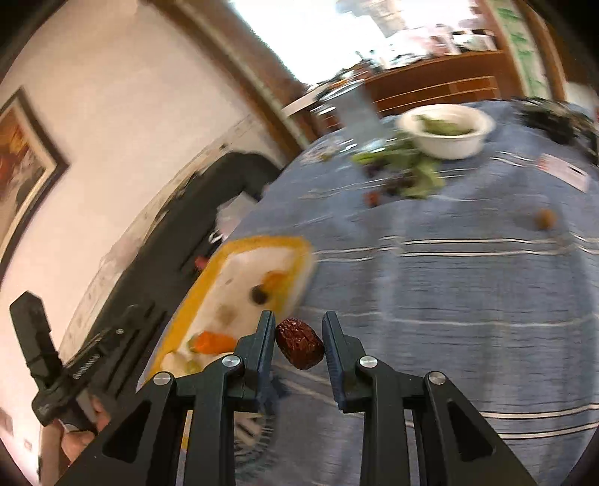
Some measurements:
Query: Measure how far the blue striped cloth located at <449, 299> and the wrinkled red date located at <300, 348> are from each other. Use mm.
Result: approximately 143 millimetres
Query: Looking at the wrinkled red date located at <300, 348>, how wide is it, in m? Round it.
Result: approximately 0.02 metres
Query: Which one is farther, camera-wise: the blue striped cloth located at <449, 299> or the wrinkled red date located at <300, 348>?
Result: the blue striped cloth
